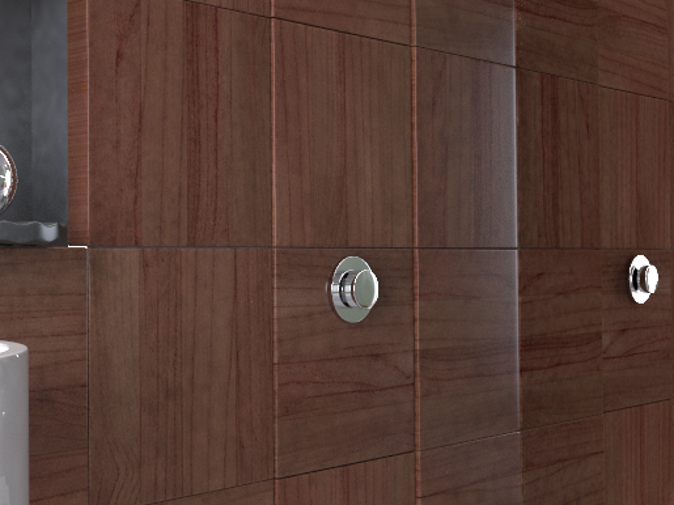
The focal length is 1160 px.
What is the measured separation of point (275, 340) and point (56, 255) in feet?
1.25

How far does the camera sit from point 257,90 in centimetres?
158

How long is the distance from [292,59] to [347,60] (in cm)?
12

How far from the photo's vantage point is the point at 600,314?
6.42 ft

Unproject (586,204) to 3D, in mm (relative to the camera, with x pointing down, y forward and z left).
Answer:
(-80, 1971, -416)

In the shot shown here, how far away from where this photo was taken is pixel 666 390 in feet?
6.17

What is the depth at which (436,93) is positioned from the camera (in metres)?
1.87

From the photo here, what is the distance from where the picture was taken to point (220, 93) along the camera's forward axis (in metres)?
1.52

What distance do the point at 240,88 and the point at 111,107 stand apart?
223 millimetres

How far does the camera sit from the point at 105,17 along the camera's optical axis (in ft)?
4.52

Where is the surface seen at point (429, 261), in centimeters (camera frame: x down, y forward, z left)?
(1, 185, -15)

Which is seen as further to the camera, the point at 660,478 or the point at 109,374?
the point at 660,478

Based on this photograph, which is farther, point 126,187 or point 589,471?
point 589,471

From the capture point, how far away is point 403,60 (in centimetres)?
182

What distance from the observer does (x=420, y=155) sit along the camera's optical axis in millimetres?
1839

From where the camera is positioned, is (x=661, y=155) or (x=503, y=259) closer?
(x=661, y=155)

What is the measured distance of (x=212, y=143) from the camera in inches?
59.5

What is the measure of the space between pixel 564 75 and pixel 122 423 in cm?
102

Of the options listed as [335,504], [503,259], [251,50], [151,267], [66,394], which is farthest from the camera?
[503,259]

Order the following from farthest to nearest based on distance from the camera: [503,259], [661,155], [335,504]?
[503,259] > [661,155] > [335,504]

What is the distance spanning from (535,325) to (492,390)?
0.14 metres

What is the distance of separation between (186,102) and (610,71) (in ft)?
2.62

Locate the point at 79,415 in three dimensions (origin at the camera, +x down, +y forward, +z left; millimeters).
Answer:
(191, 1343, 302)
